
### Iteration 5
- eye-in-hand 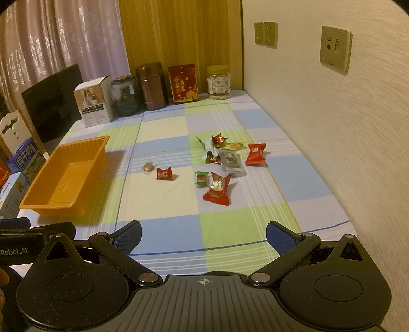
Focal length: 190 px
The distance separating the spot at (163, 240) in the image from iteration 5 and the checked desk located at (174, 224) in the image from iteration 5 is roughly 3.6 cm.
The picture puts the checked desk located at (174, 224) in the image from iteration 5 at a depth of 34.8 cm.

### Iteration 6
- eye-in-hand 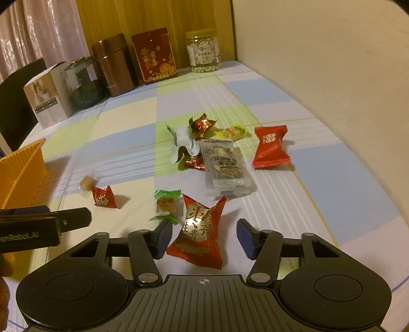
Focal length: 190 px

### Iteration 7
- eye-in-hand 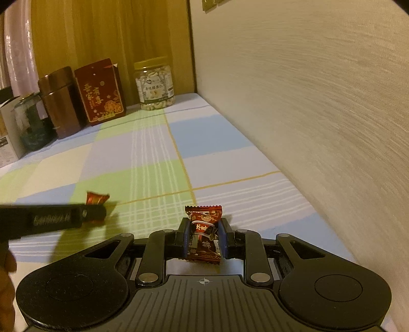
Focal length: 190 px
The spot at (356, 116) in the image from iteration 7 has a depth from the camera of 10.9 cm.
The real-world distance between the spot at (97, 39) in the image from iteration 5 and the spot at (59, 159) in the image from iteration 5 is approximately 137.0 cm.
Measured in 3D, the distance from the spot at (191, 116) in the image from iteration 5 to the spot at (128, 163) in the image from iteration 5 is 30.1 cm.
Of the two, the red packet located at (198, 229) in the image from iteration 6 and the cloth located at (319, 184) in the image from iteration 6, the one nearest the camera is the red packet.
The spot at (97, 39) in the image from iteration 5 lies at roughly 113.9 cm from the camera.
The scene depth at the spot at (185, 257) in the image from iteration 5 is 29.9 cm.
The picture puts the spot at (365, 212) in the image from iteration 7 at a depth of 11.8 cm.
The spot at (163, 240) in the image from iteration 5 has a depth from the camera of 32.6 cm.
